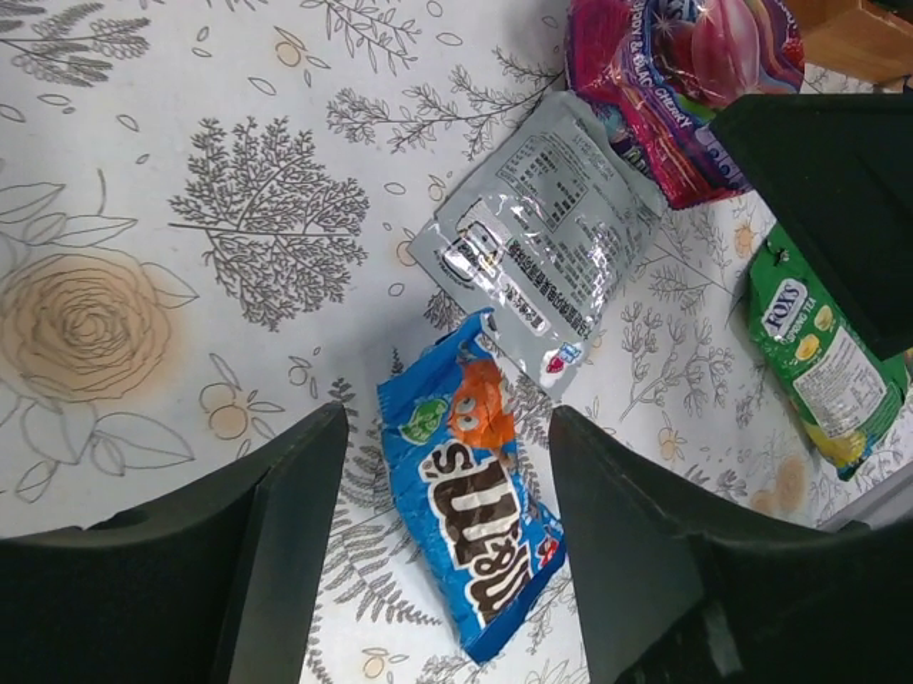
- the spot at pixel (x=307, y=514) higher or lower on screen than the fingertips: Lower
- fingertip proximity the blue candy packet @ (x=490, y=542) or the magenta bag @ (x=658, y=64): The blue candy packet
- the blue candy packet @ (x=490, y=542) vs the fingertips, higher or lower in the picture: Lower
